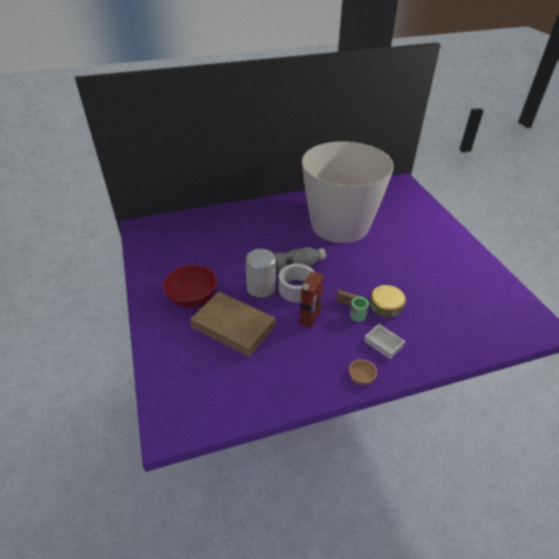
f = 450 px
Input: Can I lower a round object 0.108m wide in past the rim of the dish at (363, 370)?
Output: No.
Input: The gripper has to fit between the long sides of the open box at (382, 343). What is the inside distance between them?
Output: About 0.046m.
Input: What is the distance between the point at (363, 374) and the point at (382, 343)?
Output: About 0.103m.
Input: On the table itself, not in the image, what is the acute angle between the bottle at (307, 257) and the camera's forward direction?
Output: About 72°.
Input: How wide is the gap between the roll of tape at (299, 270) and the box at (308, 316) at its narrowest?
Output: About 0.023m.
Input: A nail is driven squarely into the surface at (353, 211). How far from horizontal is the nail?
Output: About 10°.
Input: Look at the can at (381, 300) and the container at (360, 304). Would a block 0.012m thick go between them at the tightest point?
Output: Yes.
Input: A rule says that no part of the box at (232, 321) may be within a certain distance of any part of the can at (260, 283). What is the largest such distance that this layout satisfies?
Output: About 0.051m.
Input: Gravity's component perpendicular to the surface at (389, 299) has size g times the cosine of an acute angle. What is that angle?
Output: About 0°.
